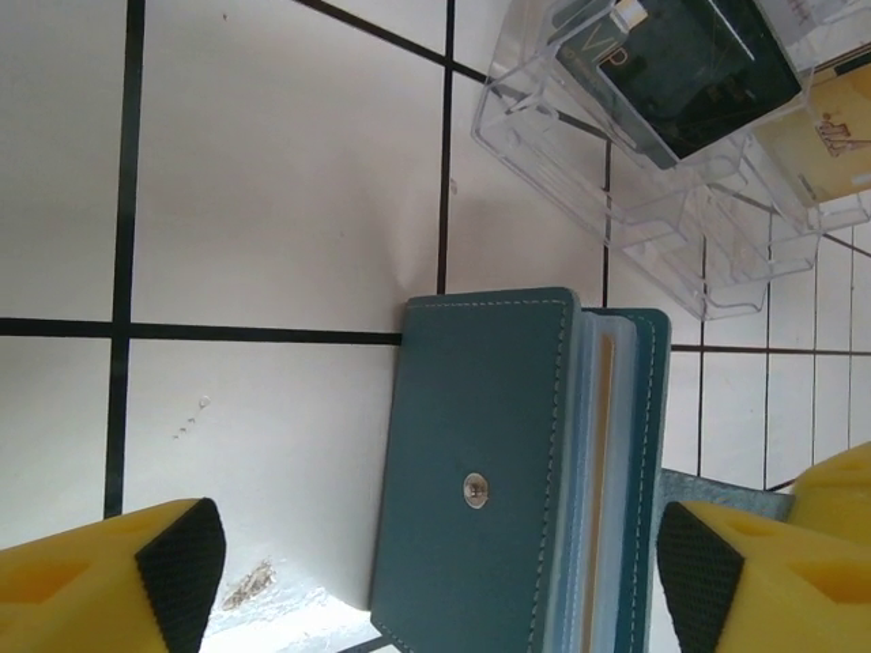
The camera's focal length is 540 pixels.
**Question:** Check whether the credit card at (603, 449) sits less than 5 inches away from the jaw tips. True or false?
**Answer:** true

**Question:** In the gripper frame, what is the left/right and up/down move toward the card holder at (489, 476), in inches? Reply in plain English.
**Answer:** The in-plane displacement from the gripper axis to the card holder at (489, 476) amounts to 0.5 inches right and 0.9 inches down.

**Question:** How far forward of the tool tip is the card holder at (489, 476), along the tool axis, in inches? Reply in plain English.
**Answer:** Along the tool axis, the card holder at (489, 476) sits beyond the tool tip by 1.5 inches.

